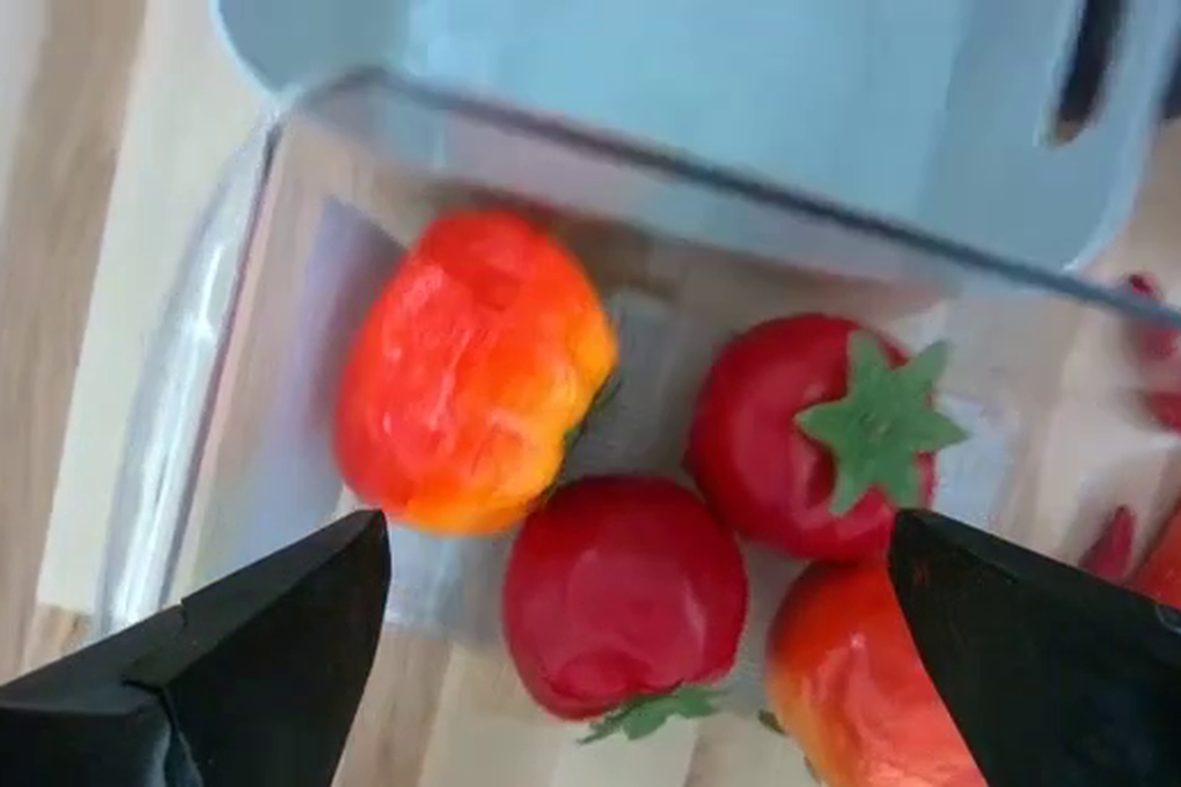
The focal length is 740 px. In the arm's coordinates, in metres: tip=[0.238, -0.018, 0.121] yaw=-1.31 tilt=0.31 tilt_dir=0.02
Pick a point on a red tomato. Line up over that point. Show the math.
Red tomato: at (623, 575)
Going straight down, the gripper lands at: (589, 480)
Offset right in the picture ≈ 0.007 m
Offset up in the picture ≈ -0.020 m
Picture right, in the arm's axes = (cos(yaw), sin(yaw)) = (cos(-1.31), sin(-1.31)) = (0.258, -0.966)
Picture up, in the arm's axes = (-sin(yaw), cos(yaw)) = (0.966, 0.258)
Move = offset right × picture right + offset up × picture up = 0.007 × (0.258, -0.966) + (-0.020) × (0.966, 0.258) = (-0.018, -0.012) m
Target = tip + move = (0.238, -0.018) + (-0.018, -0.012) = (0.220, -0.030) m
Distance to move = √((-0.018)² + (-0.012)²) = 0.022 m
Lined up before moving (within 0.02 m)? 0.022 ≥ 0.02, so no
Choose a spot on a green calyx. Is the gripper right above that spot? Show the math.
Green calyx: at (877, 426)
Going straight down, the gripper lands at: (589, 480)
Offset right in the picture ≈ 0.065 m
Offset up in the picture ≈ 0.015 m
Picture right, in the arm's axes = (cos(yaw), sin(yaw)) = (cos(-1.31), sin(-1.31)) = (0.258, -0.966)
Picture up, in the arm's axes = (-sin(yaw), cos(yaw)) = (0.966, 0.258)
Move = offset right × picture right + offset up × picture up = 0.065 × (0.258, -0.966) + 0.015 × (0.966, 0.258) = (0.031, -0.059) m
Target = tip + move = (0.238, -0.018) + (0.031, -0.059) = (0.269, -0.077) m
Distance to move = √(0.031² + (-0.059)²) = 0.067 m
Lined up (within 0.02 m)? 0.067 ≥ 0.02, so no
